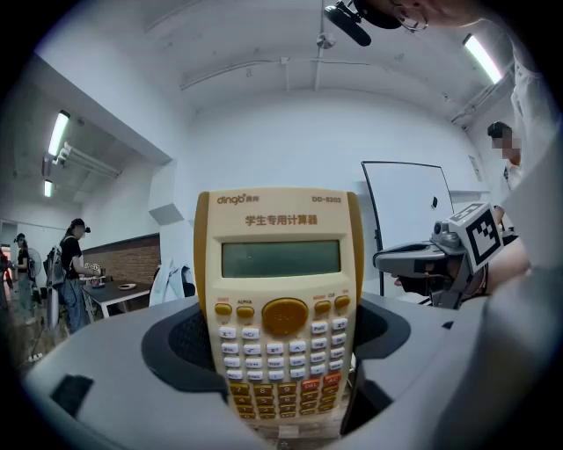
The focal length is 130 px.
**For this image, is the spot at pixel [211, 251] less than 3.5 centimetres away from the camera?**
No

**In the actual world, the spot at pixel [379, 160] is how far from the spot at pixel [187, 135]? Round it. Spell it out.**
Two hundred forty-five centimetres

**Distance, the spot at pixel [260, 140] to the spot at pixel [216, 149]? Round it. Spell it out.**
Fifty-four centimetres

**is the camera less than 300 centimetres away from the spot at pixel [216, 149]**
Yes

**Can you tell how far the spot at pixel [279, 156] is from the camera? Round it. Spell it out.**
One hundred twenty-five centimetres

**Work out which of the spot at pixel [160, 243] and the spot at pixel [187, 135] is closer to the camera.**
The spot at pixel [160, 243]

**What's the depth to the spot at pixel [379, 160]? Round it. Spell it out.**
One hundred fifteen centimetres

